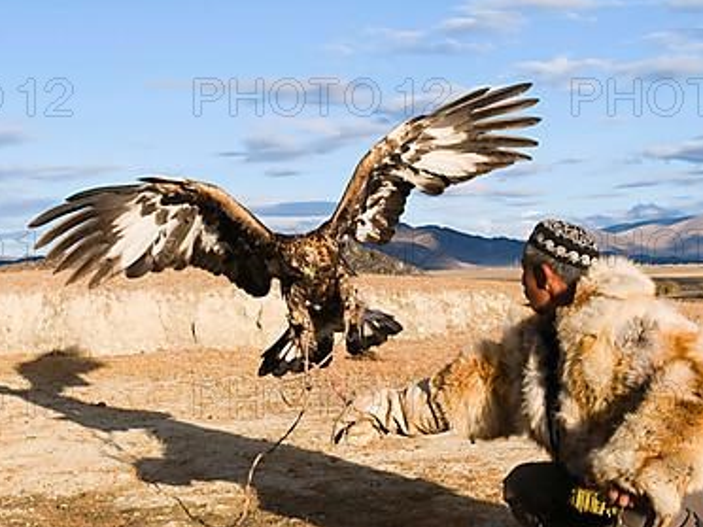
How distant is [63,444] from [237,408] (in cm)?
216

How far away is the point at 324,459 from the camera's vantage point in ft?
29.5

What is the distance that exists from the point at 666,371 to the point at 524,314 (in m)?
1.07

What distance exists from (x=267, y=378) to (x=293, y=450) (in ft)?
13.7

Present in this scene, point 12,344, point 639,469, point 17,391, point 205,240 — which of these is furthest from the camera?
point 12,344

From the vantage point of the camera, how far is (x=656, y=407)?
15.0 ft

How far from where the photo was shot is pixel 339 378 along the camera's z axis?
13.4 m

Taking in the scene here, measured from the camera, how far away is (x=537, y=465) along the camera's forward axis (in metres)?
5.41

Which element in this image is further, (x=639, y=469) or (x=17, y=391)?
(x=17, y=391)

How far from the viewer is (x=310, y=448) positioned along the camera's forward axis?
9.45 m

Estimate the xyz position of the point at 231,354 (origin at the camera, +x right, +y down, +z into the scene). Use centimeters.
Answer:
(-159, 121, 1580)

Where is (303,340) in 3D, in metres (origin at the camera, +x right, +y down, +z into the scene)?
(-0.35, 0.56, 8.66)

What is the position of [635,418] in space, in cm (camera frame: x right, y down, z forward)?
(111, 60, 460)

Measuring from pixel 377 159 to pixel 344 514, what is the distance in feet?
8.68

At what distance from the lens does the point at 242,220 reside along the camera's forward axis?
8337mm

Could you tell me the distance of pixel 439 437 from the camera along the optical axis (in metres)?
9.41

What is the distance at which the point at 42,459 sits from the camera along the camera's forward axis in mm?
9412

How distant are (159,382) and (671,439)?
385 inches

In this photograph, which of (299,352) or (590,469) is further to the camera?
(299,352)

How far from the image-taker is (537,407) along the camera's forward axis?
5069 mm

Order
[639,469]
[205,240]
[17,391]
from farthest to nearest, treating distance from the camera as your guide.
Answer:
[17,391], [205,240], [639,469]

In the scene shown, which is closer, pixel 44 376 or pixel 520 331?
pixel 520 331

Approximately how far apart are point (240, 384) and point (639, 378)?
8.95 metres
